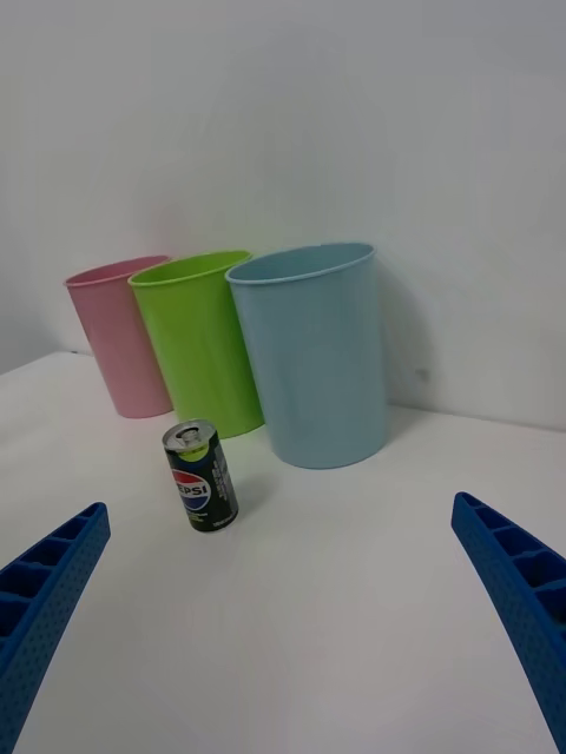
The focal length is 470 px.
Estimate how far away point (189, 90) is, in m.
0.600
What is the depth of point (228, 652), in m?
0.342
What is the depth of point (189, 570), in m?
0.424
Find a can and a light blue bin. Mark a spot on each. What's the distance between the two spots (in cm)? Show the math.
Can: at (201, 476), depth ~ 43.4 cm
Light blue bin: at (311, 351), depth ~ 47.0 cm
Gap across the image ~ 15.9 cm
Depth gap = 47.0 - 43.4 = 3.6 cm
Total distance = sqrt(gap across the image**2 + depth gap**2) = sqrt(15.9**2 + 3.6**2) = 16.3 cm
